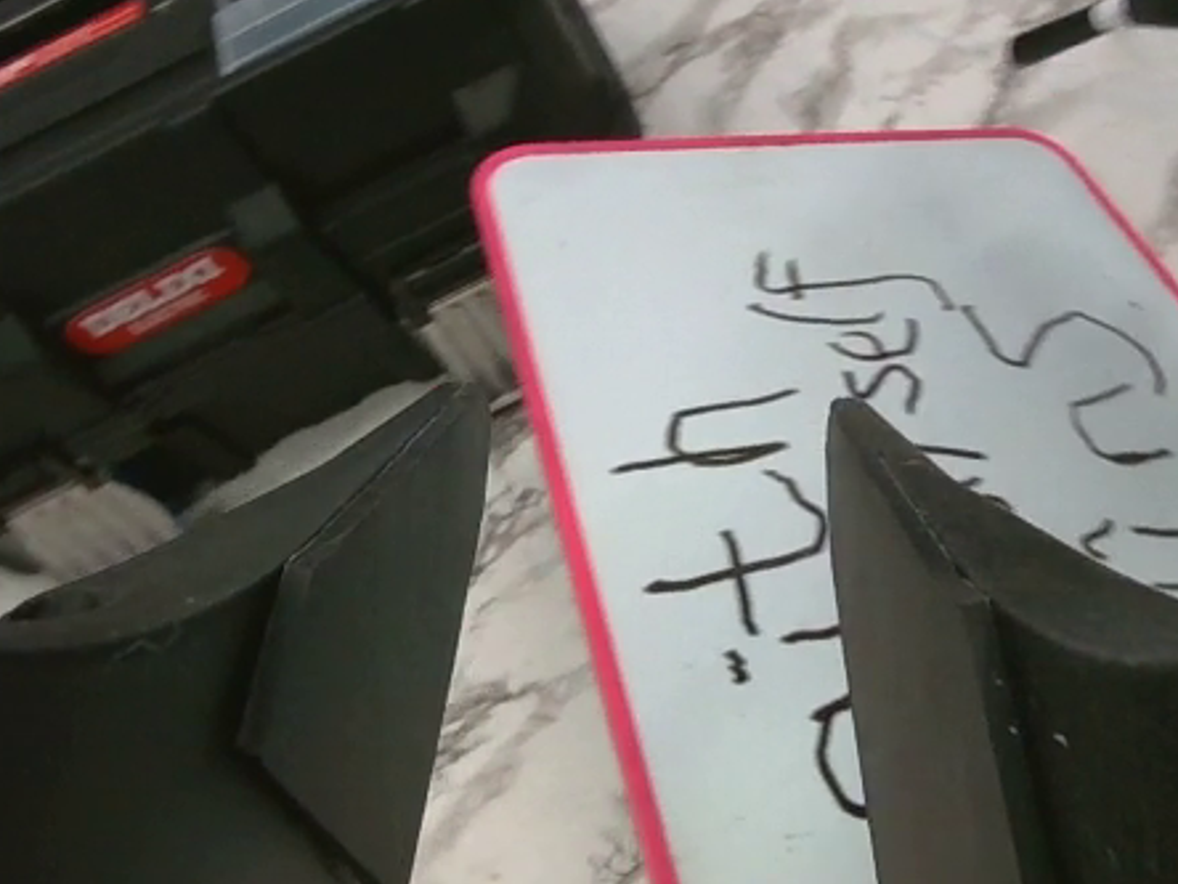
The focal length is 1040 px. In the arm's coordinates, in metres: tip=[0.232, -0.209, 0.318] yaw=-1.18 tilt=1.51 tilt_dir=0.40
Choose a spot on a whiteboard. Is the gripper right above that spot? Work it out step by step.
Whiteboard: at (696, 290)
Where the gripper would land: (822, 708)
Error right in the image ≈ -0.035 m
Error up in the image ≈ 0.149 m
Image right, in the arm's axes = (cos(yaw), sin(yaw)) = (cos(-1.18), sin(-1.18)) = (0.381, -0.925)
Image up, in the arm's axes = (-sin(yaw), cos(yaw)) = (0.925, 0.381)
Move = error right × image right + error up × image up = -0.035 × (0.381, -0.925) + 0.149 × (0.925, 0.381) = (0.124, 0.089) m
Goal = tip + move = (0.232, -0.209) + (0.124, 0.089) = (0.356, -0.120) m
Length of the move = √(0.124² + 0.089²) = 0.153 m
Lined up (within 0.02 m)? 0.153 ≥ 0.02, so no
